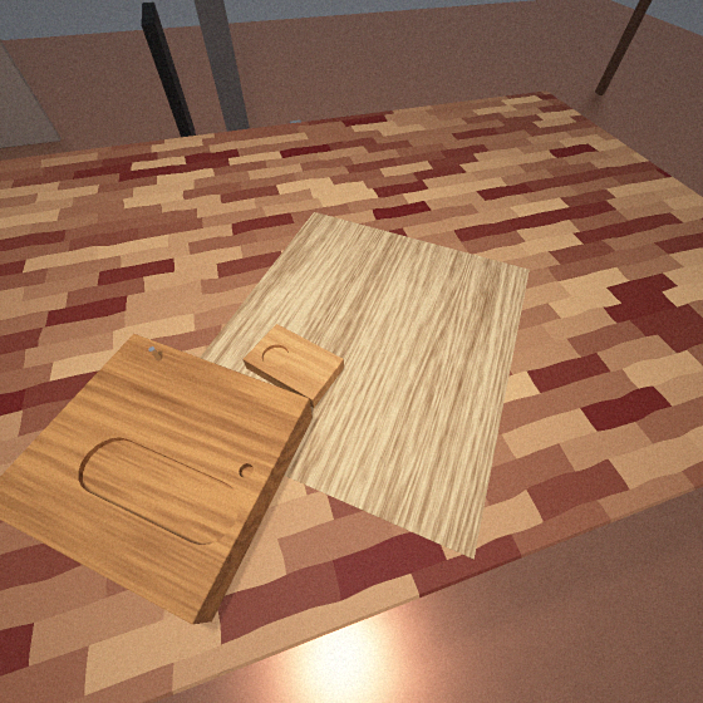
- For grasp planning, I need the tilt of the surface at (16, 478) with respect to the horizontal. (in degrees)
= 0
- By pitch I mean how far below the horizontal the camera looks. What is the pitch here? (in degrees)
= 55
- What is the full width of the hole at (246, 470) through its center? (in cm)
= 1.0
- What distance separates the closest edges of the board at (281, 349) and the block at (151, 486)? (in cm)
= 0.8
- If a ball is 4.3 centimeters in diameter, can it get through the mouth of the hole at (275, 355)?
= no
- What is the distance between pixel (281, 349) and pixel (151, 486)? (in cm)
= 14.6
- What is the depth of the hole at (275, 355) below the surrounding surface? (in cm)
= 0.4
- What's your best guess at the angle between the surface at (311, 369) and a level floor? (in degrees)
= 0
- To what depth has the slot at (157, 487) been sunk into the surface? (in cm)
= 0.5
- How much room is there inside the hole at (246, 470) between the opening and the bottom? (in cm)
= 0.7
